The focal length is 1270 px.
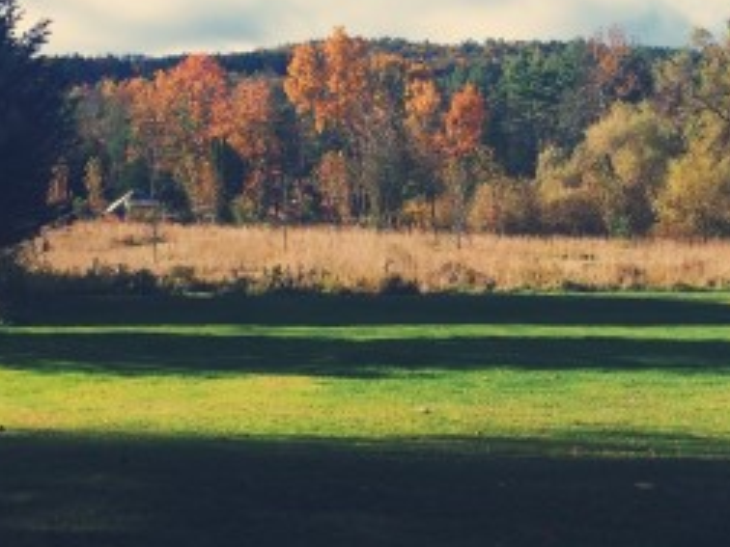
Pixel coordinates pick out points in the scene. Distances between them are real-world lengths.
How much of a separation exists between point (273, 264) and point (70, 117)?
317 inches

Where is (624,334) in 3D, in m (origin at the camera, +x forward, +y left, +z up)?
(25.64, -5.30, -1.25)

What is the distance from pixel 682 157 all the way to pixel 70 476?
6681cm

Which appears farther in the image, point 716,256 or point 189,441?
point 716,256

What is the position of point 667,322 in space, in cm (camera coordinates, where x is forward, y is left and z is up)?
(2946, -713, -117)

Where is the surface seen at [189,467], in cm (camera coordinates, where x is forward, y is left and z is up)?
(927, 123, -138)

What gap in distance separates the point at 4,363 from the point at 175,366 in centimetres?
272

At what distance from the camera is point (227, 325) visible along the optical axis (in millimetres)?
28487

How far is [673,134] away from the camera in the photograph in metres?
76.1

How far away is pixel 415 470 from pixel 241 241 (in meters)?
39.2

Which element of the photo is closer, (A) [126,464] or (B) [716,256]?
(A) [126,464]

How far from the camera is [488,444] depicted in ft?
35.5

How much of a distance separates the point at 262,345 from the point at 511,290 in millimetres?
21325

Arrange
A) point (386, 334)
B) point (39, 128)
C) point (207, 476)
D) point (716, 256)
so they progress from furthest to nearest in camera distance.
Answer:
1. point (716, 256)
2. point (39, 128)
3. point (386, 334)
4. point (207, 476)

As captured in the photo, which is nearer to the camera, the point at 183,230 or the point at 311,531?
the point at 311,531

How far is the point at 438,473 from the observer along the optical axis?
30.1 ft

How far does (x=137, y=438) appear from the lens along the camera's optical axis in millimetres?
11065

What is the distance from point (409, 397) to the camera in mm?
14770

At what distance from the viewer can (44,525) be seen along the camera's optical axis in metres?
7.27

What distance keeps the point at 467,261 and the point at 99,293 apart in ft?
42.9

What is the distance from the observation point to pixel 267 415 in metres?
13.1

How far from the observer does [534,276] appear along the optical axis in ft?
146

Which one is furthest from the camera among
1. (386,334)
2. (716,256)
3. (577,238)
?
(577,238)
